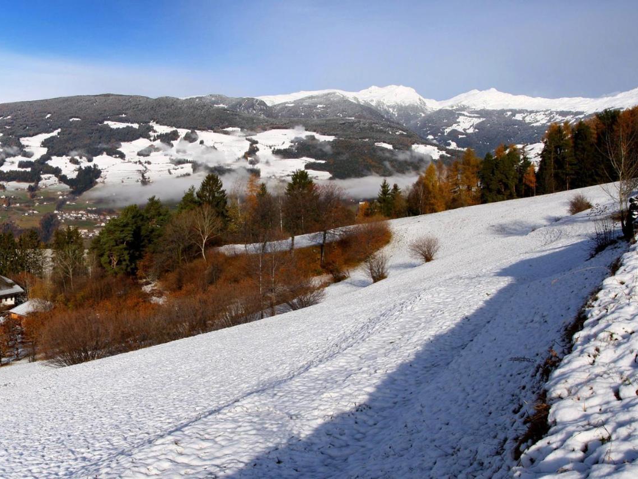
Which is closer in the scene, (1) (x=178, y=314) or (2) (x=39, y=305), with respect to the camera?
(1) (x=178, y=314)

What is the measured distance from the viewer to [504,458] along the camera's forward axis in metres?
5.56

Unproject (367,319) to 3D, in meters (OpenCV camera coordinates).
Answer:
(2.52, 4.13, 20.30)

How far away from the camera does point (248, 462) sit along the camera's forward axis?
856 centimetres

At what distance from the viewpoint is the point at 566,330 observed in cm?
869

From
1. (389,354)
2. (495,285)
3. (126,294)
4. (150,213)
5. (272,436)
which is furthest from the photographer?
(150,213)

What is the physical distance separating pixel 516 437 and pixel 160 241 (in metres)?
56.5

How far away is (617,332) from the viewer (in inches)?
273

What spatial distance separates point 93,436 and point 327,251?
39.0 metres

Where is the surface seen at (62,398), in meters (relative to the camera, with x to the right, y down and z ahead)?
(-12.21, 7.56, 18.23)

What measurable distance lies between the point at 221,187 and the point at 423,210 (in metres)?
37.6

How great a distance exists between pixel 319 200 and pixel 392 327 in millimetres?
34871

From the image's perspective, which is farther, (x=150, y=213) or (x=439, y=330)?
(x=150, y=213)

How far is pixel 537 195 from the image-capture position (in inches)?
2430

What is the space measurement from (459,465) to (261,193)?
55.7 meters

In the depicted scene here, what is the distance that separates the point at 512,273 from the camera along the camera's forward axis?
2197 centimetres

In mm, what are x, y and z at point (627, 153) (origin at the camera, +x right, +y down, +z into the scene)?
(16550, -4633, 21393)

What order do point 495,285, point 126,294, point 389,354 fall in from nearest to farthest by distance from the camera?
point 389,354 → point 495,285 → point 126,294

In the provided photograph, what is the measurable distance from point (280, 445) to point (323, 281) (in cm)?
3530

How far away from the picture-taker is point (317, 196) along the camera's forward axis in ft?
167

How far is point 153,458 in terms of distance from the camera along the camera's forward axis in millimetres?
8573

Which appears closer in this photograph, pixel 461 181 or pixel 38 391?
pixel 38 391

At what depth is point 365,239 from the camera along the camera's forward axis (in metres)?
47.7
